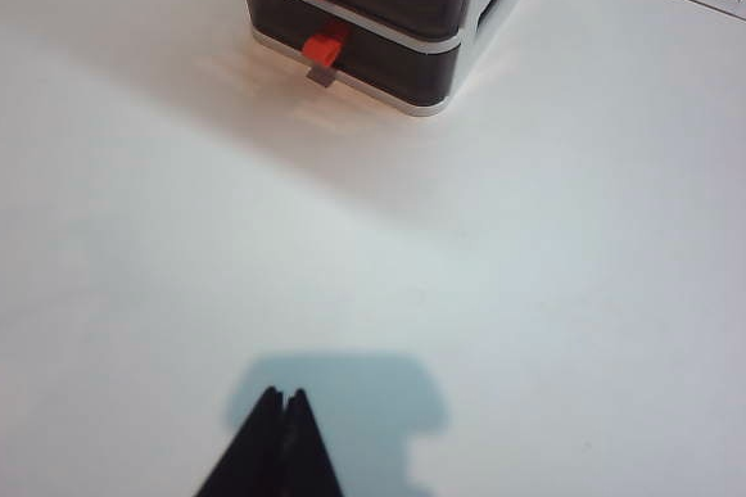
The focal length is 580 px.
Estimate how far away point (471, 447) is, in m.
0.237
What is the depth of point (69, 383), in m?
0.251
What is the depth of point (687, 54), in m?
0.343
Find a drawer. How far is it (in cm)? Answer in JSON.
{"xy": [414, 76], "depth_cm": 29.9}
